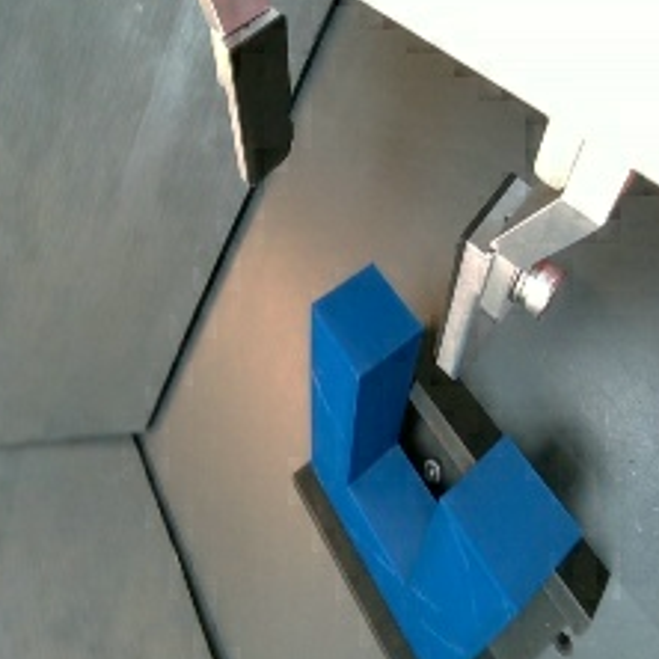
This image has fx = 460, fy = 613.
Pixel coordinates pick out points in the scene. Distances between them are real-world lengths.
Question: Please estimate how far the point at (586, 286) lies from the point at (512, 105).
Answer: 7.5 cm

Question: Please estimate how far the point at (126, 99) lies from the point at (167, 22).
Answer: 4.9 cm

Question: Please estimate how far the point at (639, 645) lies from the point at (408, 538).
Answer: 9.5 cm

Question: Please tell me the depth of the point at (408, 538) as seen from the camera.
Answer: 19.6 cm

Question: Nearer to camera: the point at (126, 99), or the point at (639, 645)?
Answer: the point at (639, 645)

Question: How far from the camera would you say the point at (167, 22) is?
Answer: 29.7 cm

